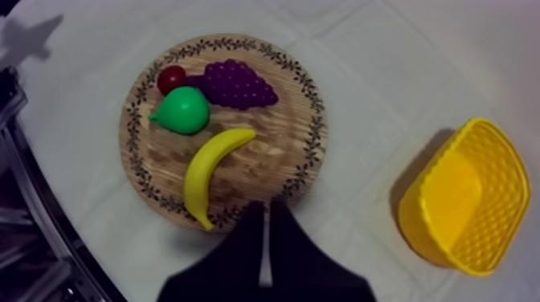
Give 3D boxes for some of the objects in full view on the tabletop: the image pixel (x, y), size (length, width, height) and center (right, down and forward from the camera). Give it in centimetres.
- yellow plastic basket: [465, 209], [22.7, 19.4, 10.8], [29.2, 7.1, 39.9] cm

